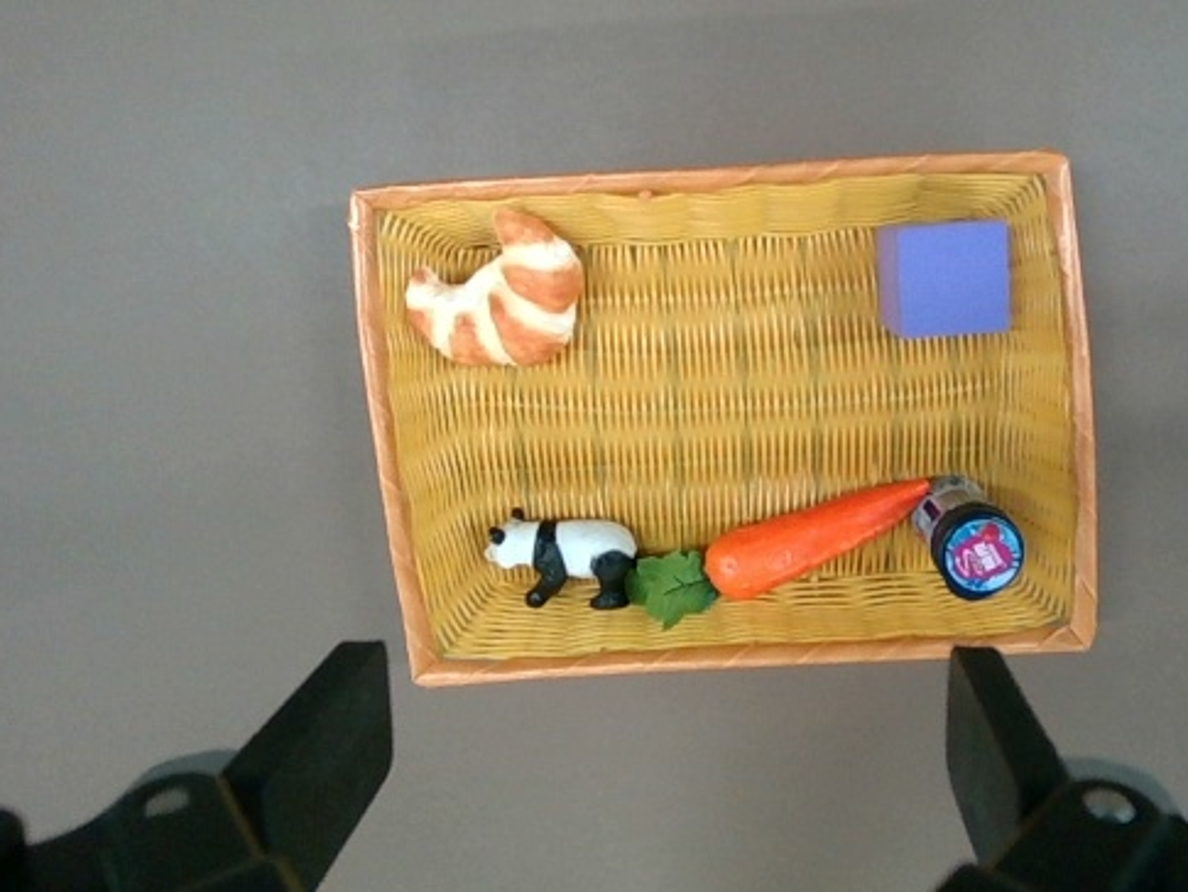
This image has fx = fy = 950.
Left/right direction to push the purple cube at (941, 270) to the light orange-yellow basket at (733, 388): left.
For the croissant to get to the purple cube at (941, 270), it must be dragged across the image to the right.
